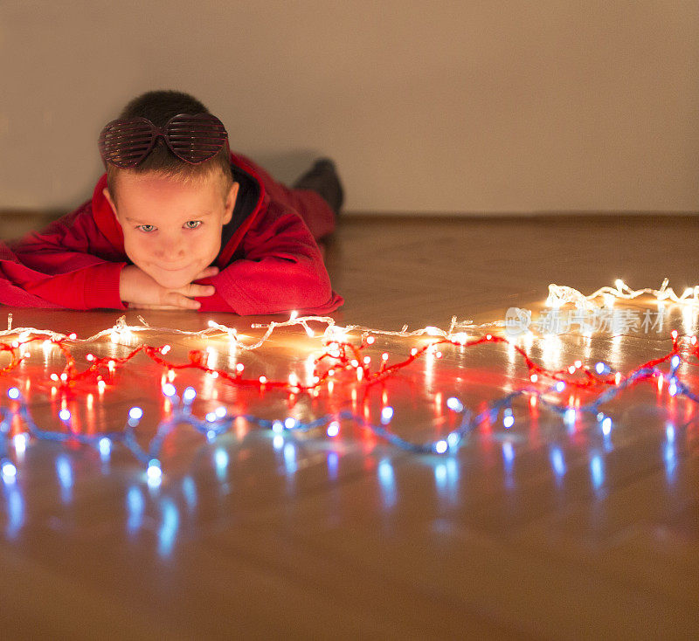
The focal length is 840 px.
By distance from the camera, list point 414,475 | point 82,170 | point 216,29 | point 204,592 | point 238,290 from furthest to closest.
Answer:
point 216,29 → point 82,170 → point 238,290 → point 414,475 → point 204,592

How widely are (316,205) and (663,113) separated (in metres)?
1.07

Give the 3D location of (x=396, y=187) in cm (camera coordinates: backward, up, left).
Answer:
(-266, 42, -15)

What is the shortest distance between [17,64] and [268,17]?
0.79 m

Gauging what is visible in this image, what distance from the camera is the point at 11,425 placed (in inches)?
32.6

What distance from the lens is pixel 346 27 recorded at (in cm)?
254

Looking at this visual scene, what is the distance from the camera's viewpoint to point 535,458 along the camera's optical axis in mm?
742

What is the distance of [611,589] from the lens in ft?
1.75

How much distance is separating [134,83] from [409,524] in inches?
87.6

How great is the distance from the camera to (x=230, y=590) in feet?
1.76

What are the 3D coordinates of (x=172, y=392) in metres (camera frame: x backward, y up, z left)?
(-0.92, -0.08, 0.19)

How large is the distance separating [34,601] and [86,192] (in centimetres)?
165

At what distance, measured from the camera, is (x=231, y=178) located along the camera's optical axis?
1.39 m

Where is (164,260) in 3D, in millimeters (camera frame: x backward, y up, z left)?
(-1304, 93, 287)

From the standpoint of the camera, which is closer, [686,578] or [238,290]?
[686,578]

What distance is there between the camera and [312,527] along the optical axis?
2.02ft

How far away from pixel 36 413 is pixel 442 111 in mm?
1965

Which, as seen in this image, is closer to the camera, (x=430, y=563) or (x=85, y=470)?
(x=430, y=563)

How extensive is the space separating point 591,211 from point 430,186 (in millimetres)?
496

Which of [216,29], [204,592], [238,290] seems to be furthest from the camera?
[216,29]

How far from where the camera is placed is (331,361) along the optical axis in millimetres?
1056

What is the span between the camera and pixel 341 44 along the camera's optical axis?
100 inches

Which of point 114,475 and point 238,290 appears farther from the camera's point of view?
point 238,290
